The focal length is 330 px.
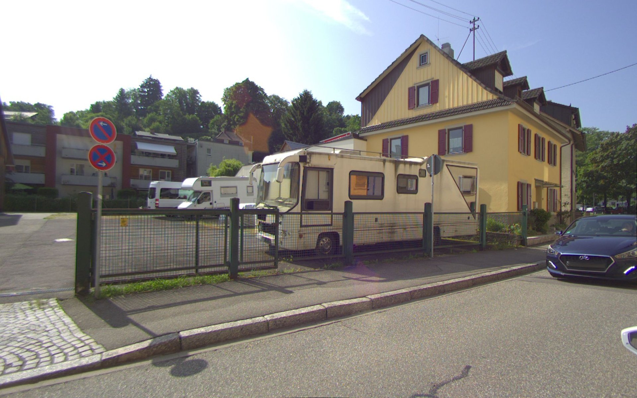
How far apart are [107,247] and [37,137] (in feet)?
133

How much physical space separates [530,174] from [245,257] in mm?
16058

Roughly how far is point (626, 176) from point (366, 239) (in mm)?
59377

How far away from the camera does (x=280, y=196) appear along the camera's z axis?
11.0 meters

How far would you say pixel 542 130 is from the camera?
62.3 feet

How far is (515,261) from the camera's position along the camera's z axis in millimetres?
9081

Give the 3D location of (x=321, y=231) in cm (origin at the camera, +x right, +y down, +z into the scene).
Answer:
(2, 70, 791)

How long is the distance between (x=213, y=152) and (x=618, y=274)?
54160 millimetres

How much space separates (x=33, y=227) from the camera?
49.3 ft

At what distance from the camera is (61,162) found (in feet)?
129

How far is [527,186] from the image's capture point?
17.0 meters

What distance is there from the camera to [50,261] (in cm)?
786

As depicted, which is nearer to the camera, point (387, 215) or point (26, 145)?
point (387, 215)

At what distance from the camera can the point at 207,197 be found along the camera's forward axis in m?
23.5

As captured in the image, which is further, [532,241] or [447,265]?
[532,241]

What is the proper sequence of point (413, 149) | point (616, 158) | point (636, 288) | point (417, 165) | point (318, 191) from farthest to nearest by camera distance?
point (616, 158) > point (413, 149) > point (417, 165) > point (318, 191) > point (636, 288)

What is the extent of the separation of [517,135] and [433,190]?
7435mm

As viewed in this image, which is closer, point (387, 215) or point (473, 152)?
point (387, 215)

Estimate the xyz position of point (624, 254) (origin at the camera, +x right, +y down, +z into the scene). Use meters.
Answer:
(6.48, 1.08, 6.97)

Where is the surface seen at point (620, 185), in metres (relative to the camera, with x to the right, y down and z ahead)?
(45.29, -2.31, 49.40)

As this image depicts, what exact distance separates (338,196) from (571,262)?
19.1 ft

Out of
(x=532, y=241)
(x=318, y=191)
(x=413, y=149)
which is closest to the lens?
(x=318, y=191)

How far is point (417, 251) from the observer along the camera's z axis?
10.5 m
